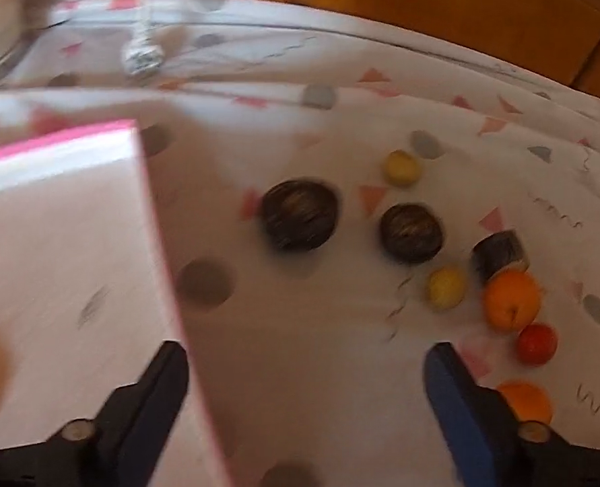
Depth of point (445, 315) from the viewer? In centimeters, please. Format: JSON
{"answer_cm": 24.8}
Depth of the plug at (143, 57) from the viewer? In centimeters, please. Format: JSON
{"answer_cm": 30.8}
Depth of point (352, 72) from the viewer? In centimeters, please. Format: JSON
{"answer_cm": 36.8}
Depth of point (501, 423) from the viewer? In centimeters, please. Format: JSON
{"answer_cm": 7.3}
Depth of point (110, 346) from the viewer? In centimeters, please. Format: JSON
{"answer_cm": 19.2}
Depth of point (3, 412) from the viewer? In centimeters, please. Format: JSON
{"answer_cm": 15.8}
